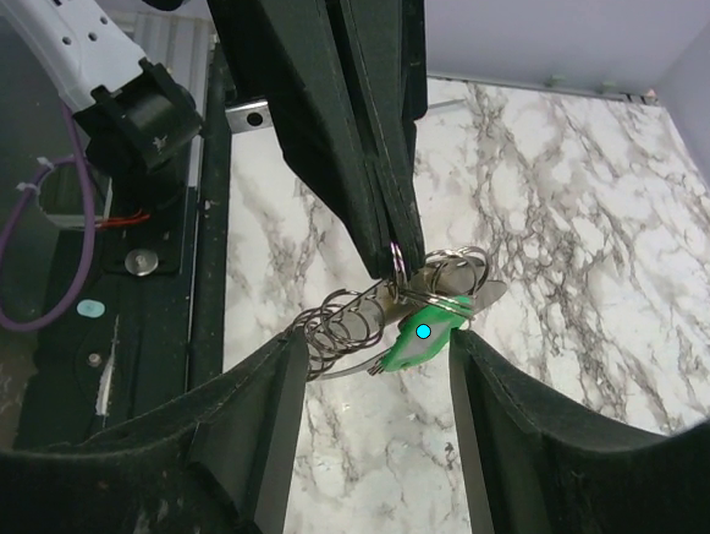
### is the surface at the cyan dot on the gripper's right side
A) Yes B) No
A)

